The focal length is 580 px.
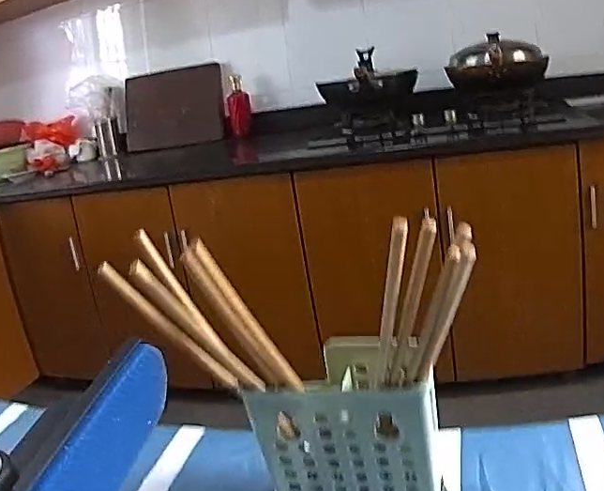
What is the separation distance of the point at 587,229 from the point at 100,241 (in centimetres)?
146.4

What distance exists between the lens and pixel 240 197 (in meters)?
1.628

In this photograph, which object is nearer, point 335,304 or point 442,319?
point 442,319

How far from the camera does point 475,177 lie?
1449mm

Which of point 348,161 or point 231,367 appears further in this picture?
point 348,161

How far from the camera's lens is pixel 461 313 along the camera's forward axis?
1.578 metres

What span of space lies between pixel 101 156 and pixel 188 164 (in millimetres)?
703

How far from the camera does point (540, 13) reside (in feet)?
5.806

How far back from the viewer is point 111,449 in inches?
3.85

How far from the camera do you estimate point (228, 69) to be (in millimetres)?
2128

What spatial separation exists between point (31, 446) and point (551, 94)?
205.1cm

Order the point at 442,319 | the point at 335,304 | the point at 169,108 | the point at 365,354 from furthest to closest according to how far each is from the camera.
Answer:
1. the point at 169,108
2. the point at 335,304
3. the point at 365,354
4. the point at 442,319

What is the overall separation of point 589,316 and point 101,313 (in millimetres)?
1540

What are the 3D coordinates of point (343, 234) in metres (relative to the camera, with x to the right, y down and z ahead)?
(0.114, -0.031, 1.584)

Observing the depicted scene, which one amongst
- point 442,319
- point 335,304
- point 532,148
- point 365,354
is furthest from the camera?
point 335,304

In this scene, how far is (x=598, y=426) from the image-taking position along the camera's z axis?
0.474 metres

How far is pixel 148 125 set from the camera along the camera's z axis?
2.185 meters

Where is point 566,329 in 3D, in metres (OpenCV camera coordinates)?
(0.738, 0.254, 1.517)

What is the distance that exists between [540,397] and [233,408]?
95.7 centimetres

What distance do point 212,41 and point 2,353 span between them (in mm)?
1412

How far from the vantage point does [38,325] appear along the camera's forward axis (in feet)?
6.590

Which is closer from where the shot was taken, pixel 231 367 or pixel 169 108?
pixel 231 367

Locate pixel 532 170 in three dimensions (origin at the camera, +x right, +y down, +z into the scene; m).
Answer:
(0.592, -0.189, 1.405)
